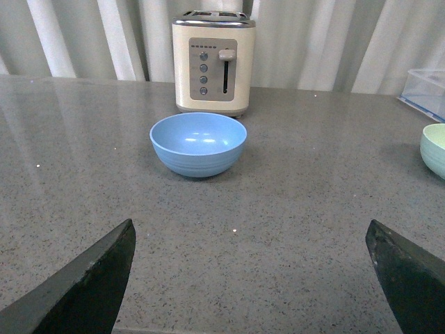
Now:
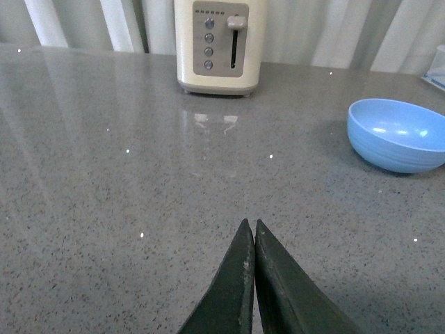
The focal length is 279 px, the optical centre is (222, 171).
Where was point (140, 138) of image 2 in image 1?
[144, 155]
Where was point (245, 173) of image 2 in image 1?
[237, 183]
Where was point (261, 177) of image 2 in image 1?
[251, 186]
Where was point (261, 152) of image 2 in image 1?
[250, 165]
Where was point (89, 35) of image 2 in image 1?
[95, 66]
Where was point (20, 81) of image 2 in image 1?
[33, 108]
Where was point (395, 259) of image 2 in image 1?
[364, 249]
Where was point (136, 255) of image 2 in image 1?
[144, 250]
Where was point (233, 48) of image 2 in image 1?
[225, 76]
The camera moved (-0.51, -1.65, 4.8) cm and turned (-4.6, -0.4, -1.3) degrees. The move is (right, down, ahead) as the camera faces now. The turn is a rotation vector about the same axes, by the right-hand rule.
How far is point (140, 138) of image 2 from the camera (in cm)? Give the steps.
Same point in image 1: (144, 155)
Lens distortion: small
Without the rotation = (144, 155) rotated by (4.6, 0.4, 1.3) degrees = (146, 131)
Disparity in y = 131 − 138 = -7 px, too small to triangulate
Estimated depth ≈ 39.9 cm
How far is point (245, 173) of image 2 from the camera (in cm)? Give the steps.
Same point in image 1: (237, 183)
Lens distortion: small
Without the rotation = (237, 183) rotated by (4.6, 0.4, 1.3) degrees = (239, 161)
Disparity in y = 161 − 173 = -12 px
Pixels from centre = 161 − 171 = -10 px
Depth = (focal length × move down − pixels from centre × move ahead) / disparity = (279 × (-1.65) − (-10) × 4.8) / (-12) = (-460.35 − (-48)) / (-12) = -412.35 / (-12) = 34.4 cm
